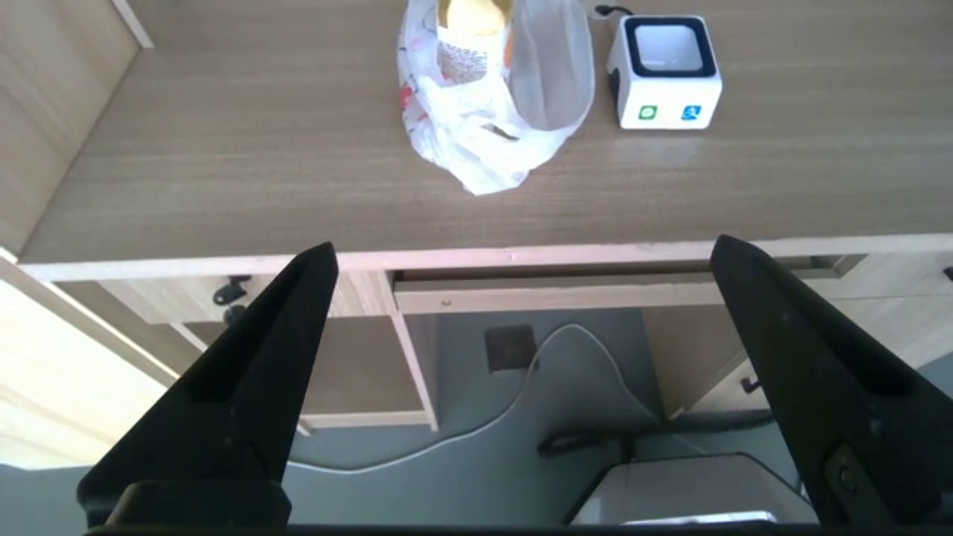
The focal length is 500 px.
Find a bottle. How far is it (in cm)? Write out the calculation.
Location: (474, 21)
Opposite edges: (440, 41), (511, 41)
Size in pixels = 511 - 440 = 71 px
True size ≈ 6.1 cm
Depth = focal length * true size / size in pixels = 500 * 6.1 / 71 = 43.0 cm
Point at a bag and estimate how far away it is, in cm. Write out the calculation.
Location: (538, 109)
Opposite edges: (401, 97), (593, 97)
Size in pixels = 593 - 401 = 192 px
True size ≈ 19.4 cm
Depth = focal length * true size / size in pixels = 500 * 19.4 / 192 = 50.5 cm
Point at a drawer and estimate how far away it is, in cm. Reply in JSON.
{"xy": [170, 300], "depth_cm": 51.4}
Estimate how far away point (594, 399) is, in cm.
106.8
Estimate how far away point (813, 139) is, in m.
0.510
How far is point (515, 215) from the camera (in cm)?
45.6
